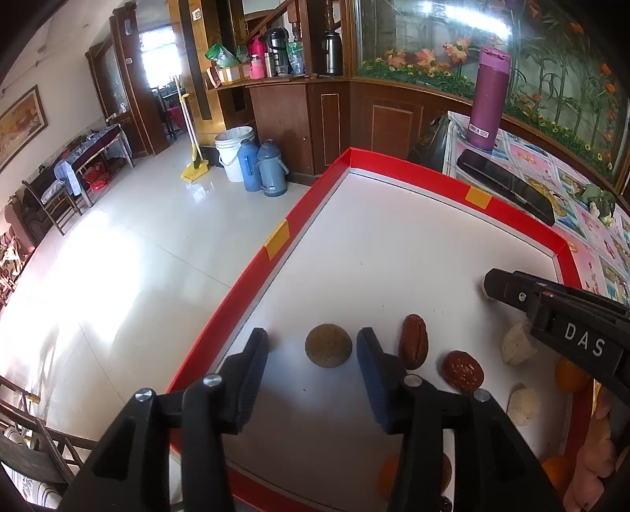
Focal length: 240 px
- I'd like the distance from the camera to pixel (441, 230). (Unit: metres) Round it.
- about 0.18 m
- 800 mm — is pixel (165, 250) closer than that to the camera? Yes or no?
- no
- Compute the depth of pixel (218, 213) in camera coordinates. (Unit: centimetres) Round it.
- about 148 cm
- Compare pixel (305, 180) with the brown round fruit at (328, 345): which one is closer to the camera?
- the brown round fruit at (328, 345)
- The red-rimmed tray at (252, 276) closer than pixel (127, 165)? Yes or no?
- yes
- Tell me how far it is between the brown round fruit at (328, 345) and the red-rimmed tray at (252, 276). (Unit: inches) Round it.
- about 2 in
